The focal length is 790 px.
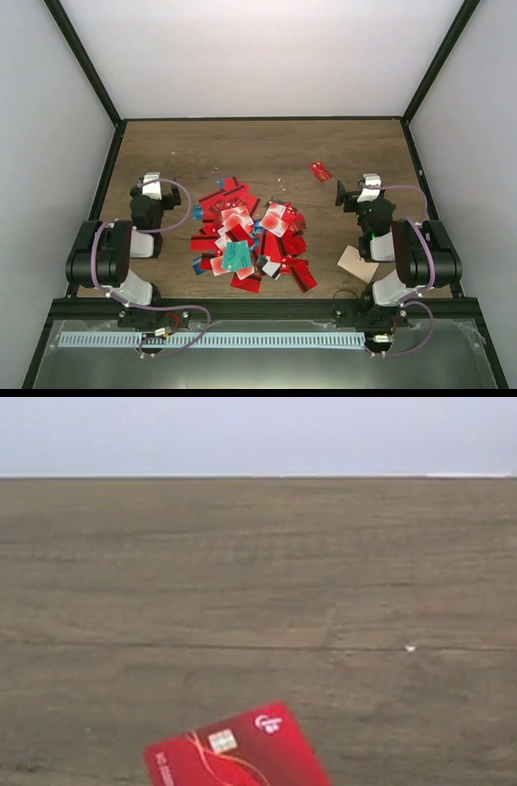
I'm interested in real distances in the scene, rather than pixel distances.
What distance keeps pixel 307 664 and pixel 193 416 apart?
0.26 meters

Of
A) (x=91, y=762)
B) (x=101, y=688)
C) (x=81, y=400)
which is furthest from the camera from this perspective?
(x=81, y=400)

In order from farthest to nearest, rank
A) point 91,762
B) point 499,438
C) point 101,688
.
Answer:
1. point 499,438
2. point 101,688
3. point 91,762

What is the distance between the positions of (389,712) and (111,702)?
0.11m

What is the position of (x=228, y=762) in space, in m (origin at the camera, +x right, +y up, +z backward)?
(-0.010, -0.060, -0.282)

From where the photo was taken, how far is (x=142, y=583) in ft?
1.31

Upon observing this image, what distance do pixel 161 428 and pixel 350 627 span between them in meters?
0.25

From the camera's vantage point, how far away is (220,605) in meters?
0.37

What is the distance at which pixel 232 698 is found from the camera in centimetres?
31.2

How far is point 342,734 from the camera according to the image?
283 millimetres

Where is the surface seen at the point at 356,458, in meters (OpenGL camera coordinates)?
(0.065, 0.086, -0.510)

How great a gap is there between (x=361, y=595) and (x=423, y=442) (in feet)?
0.57

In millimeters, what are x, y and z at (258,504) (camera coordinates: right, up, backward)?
(1, 49, -456)

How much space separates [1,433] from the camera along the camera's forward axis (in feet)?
1.88

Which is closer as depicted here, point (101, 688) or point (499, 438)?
point (101, 688)

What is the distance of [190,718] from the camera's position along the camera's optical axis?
0.31 meters

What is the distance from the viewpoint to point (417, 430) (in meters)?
0.49

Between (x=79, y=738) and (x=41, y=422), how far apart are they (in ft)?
1.02

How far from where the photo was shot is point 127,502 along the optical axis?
482 millimetres

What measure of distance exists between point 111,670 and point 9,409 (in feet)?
0.94

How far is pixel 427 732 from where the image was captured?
0.28m

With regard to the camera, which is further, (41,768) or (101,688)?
(101,688)

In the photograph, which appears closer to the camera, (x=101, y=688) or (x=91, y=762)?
(x=91, y=762)
